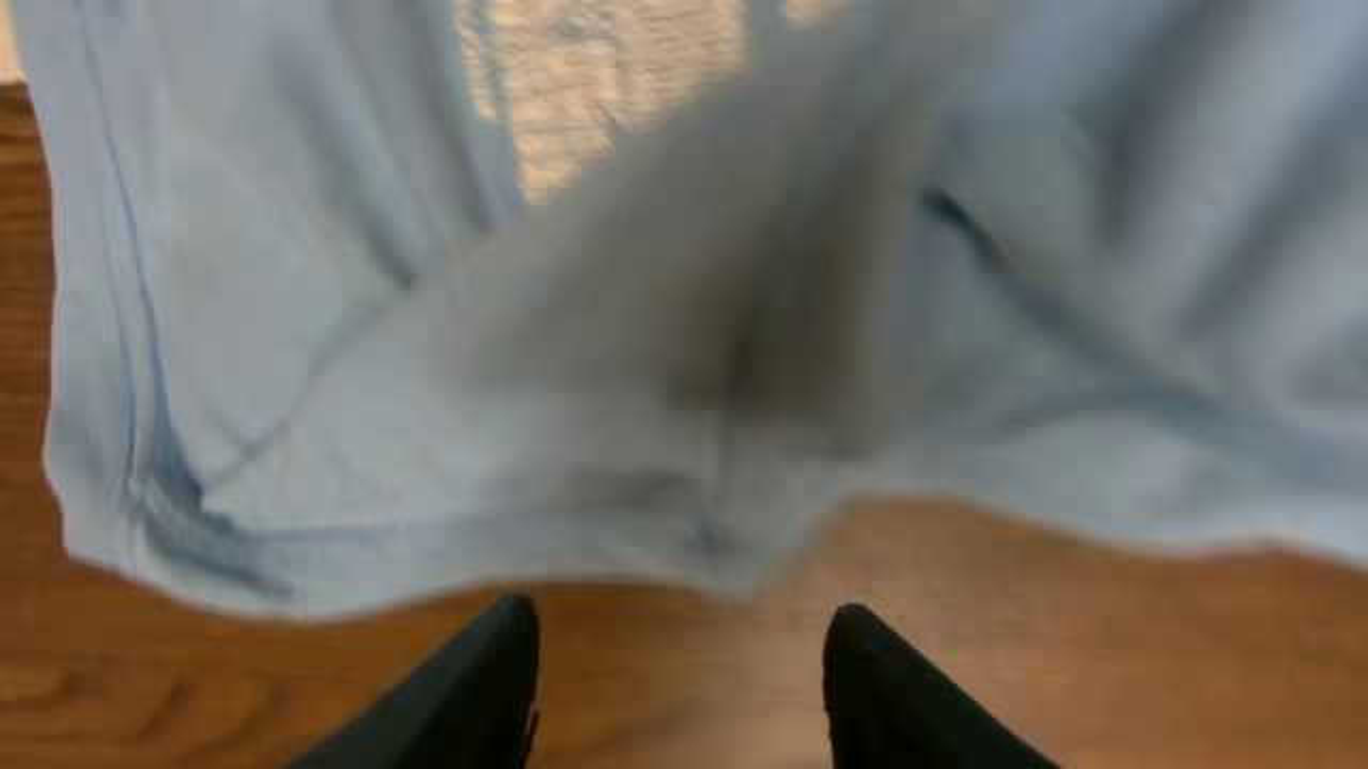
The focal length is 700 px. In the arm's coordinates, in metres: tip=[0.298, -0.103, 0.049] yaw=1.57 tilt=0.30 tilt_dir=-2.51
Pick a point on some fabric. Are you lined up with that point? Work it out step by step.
Fabric: at (962, 268)
Spot straight below the gripper: (729, 485)
Gap right in the picture ≈ 0.044 m
Gap up in the picture ≈ 0.048 m
Picture right, in the arm's axes = (cos(yaw), sin(yaw)) = (cos(1.57), sin(1.57)) = (0.001, 1.000)
Picture up, in the arm's axes = (-sin(yaw), cos(yaw)) = (-1.000, 0.001)
Move = gap right · picture right + gap up · picture up = 0.044 · (0.001, 1.000) + 0.048 · (-1.000, 0.001) = (-0.048, 0.044) m
New position = tip + move = (0.298, -0.103) + (-0.048, 0.044) = (0.250, -0.059) m
Length of the move = √((-0.048)² + 0.044²) = 0.065 m
Lined up (within 0.02 m)? 0.065 ≥ 0.02, so no
